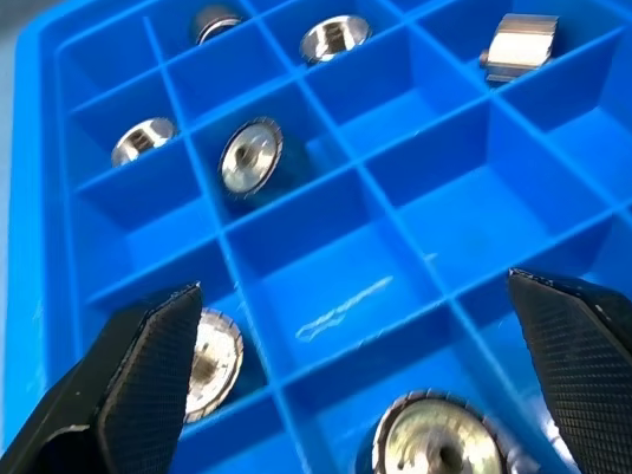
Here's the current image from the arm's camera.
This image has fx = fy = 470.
Taking depth into account, what's the distance between the spot at 41,50 and the spot at 471,151?
213 millimetres

Tell me the distance from the viewpoint to the spot at 41,50.
227 millimetres

Along the viewing direction, how far away is the spot at 396,118?
210 millimetres

